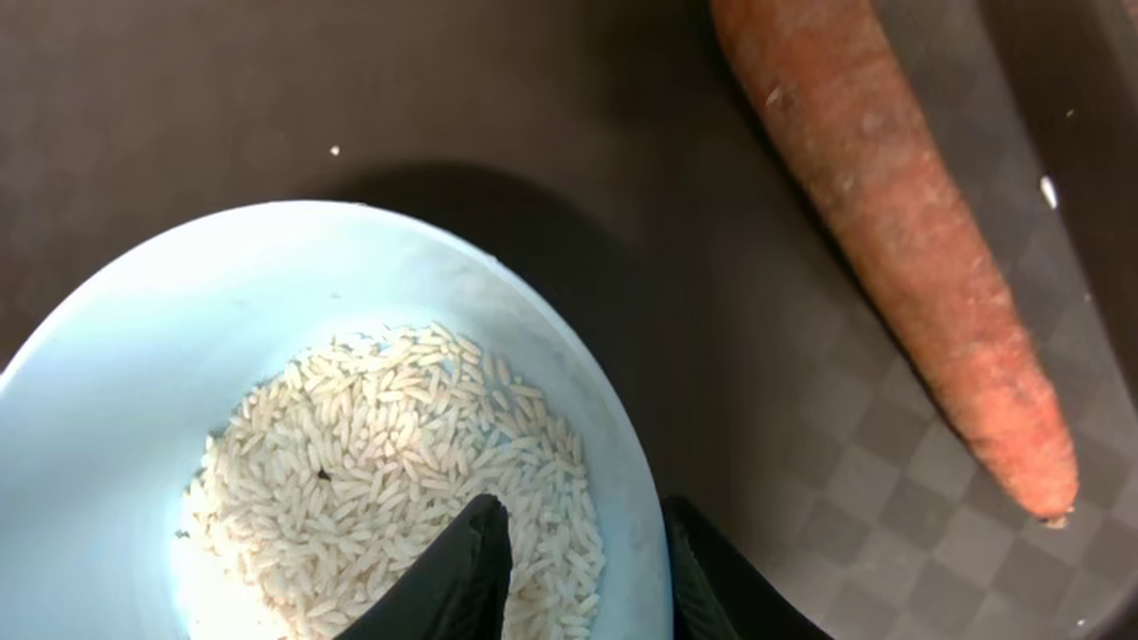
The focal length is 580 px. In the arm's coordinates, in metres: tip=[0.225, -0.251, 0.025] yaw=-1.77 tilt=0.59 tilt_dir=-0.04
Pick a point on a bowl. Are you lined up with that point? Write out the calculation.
Bowl: pixel (278, 274)
Where the gripper would land: (576, 506)
Gap right in the picture ≈ -0.052 m
Gap up in the picture ≈ 0.041 m
Picture right, in the arm's axes = (cos(yaw), sin(yaw)) = (cos(-1.77), sin(-1.77)) = (-0.198, -0.980)
Picture up, in the arm's axes = (-sin(yaw), cos(yaw)) = (0.980, -0.198)
Move = gap right × picture right + gap up × picture up = -0.052 × (-0.198, -0.980) + 0.041 × (0.980, -0.198) = (0.050, 0.043) m
New position = tip + move = (0.225, -0.251) + (0.050, 0.043) = (0.275, -0.208) m
Length of the move = √(0.050² + 0.043²) = 0.066 m
Lined up (within 0.02 m)? 0.066 ≥ 0.02, so no
